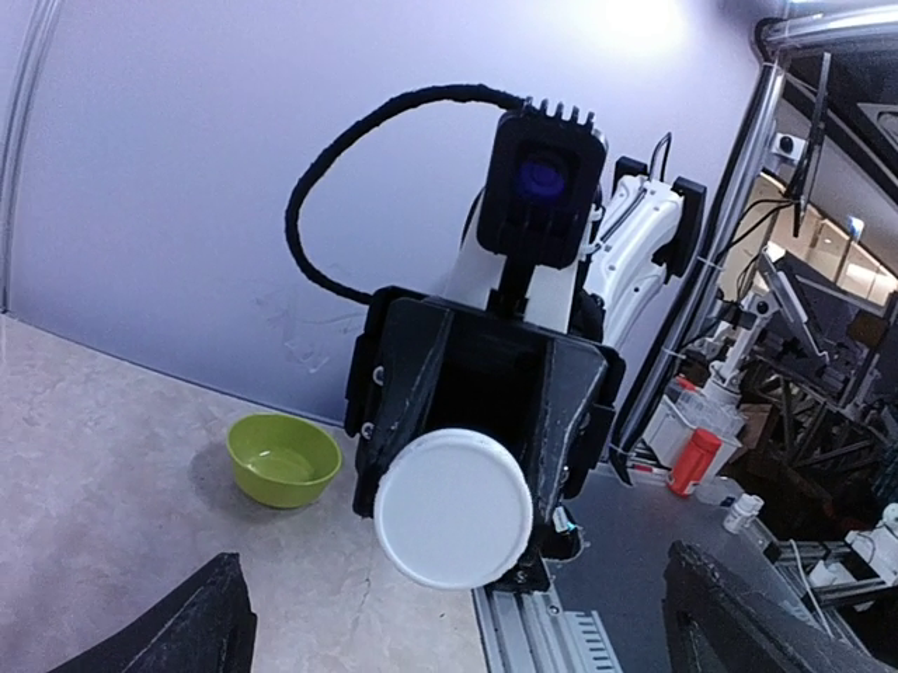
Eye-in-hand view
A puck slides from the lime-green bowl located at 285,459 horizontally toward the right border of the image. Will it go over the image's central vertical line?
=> yes
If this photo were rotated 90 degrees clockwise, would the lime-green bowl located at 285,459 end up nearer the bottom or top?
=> top
